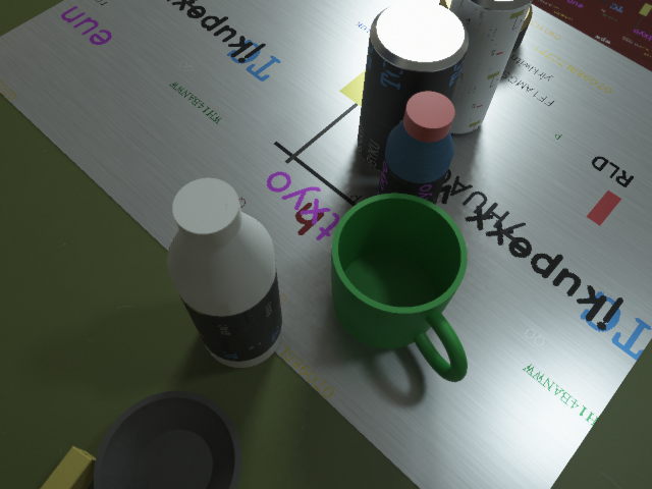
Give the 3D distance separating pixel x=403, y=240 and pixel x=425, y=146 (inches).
3
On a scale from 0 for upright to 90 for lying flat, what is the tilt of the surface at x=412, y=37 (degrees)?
90
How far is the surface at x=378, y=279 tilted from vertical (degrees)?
90
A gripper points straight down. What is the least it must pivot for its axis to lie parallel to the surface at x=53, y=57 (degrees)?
90
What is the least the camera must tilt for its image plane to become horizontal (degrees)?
28
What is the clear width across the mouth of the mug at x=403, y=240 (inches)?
3
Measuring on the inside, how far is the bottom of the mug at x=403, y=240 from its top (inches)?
3
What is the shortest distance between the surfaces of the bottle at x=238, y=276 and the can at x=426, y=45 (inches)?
6
